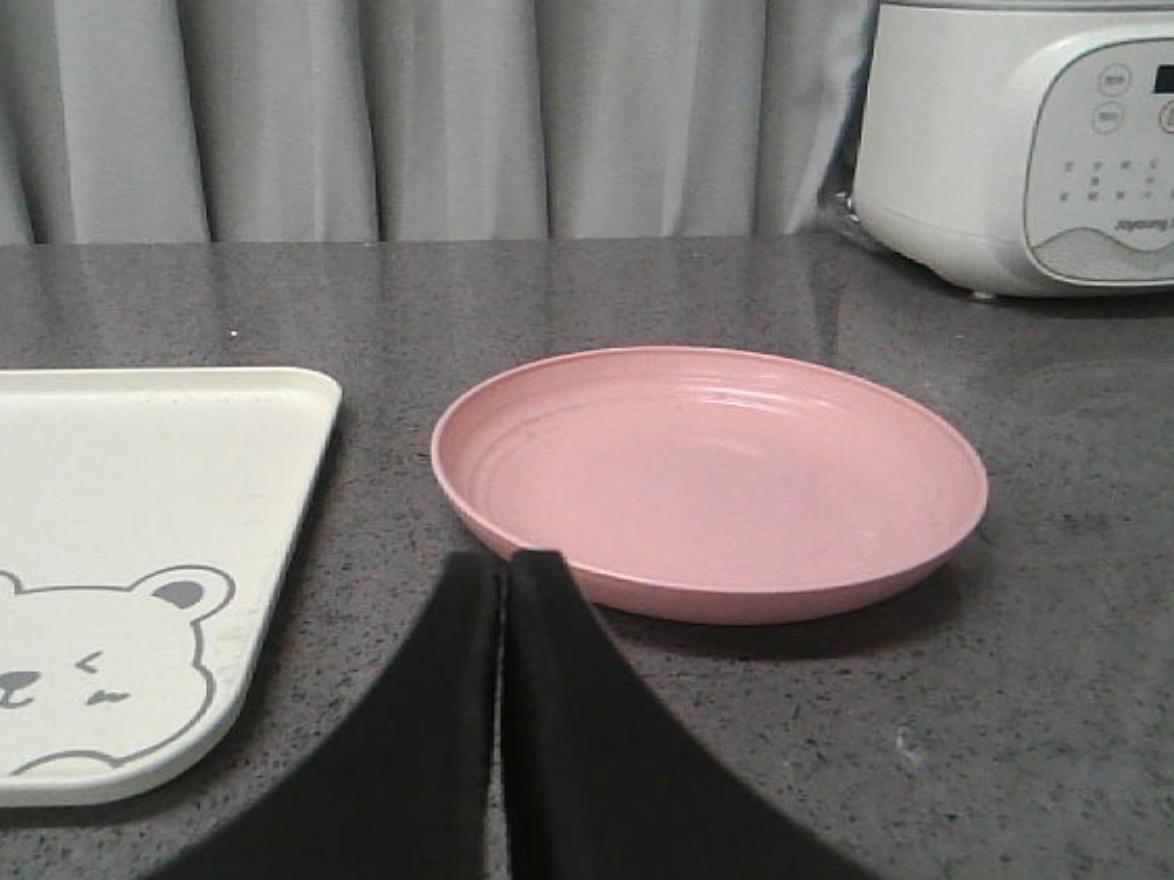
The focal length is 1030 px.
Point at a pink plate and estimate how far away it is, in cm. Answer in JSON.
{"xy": [726, 486], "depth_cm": 39.5}
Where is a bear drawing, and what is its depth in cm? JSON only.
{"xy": [3, 678], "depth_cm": 29.9}
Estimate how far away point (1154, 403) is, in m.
0.482
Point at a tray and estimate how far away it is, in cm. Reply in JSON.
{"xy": [69, 539], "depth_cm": 37.1}
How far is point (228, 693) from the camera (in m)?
0.275
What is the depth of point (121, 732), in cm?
27.8
